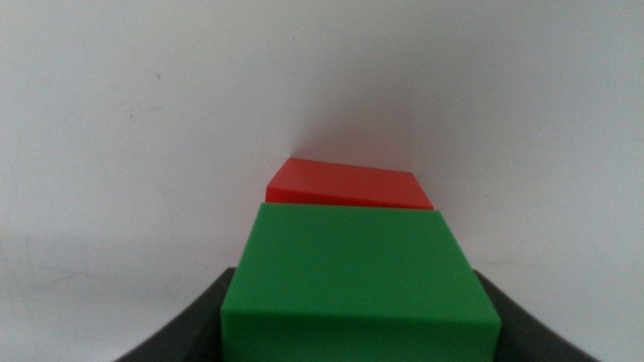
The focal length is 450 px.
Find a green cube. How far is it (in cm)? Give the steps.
Pixel: (357, 282)
Endpoints: (231, 282), (478, 282)
Span in the image = 478 - 231 = 247 px
Real span ≈ 5.0 cm
Distance = focal length · real span / span in the image = 450 · 5.0 / 247 = 9.1 cm
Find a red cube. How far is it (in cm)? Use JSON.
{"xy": [347, 186], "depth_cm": 13.9}
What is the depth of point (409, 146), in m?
0.175
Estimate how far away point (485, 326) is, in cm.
8.6
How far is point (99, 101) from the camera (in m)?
0.179
